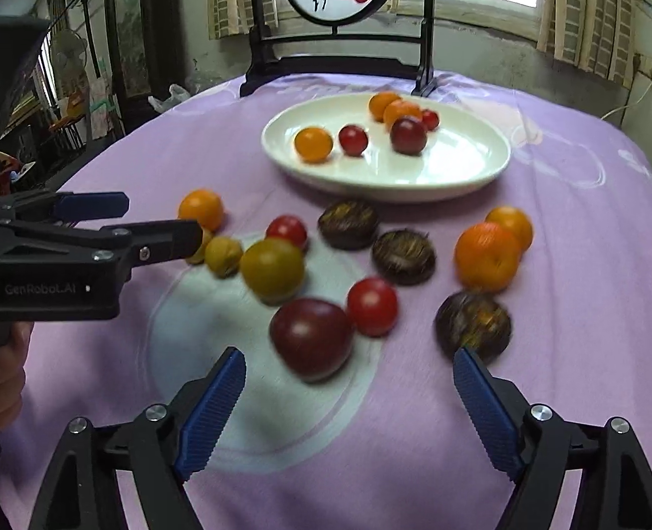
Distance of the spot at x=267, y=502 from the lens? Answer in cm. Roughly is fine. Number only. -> 11
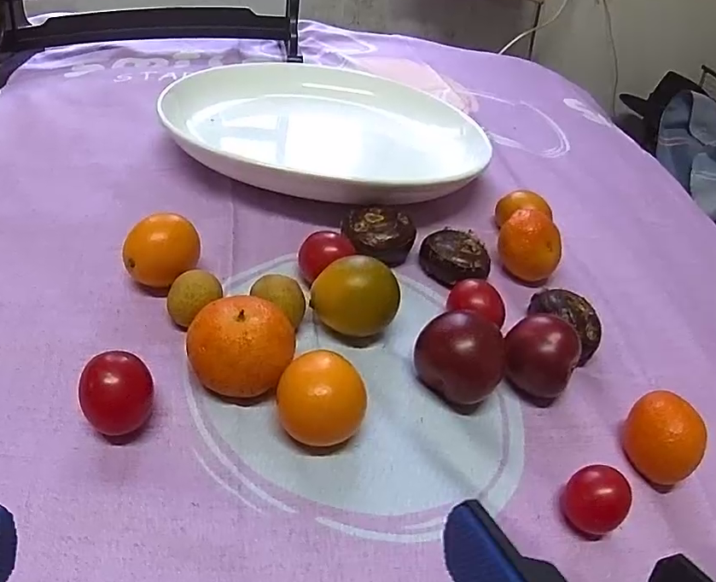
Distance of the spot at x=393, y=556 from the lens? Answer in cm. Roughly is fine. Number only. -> 17
